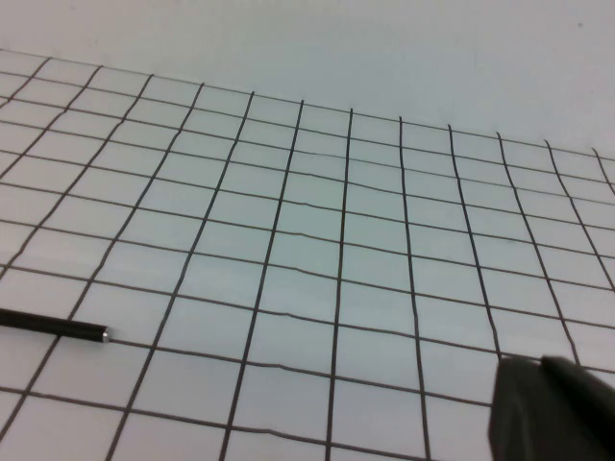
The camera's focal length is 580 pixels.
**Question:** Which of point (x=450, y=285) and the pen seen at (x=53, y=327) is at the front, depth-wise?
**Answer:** the pen seen at (x=53, y=327)

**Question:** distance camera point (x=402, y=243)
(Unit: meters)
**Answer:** 0.415 m

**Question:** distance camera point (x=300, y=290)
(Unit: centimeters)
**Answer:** 36.2 cm

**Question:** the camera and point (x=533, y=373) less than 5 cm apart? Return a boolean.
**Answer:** false

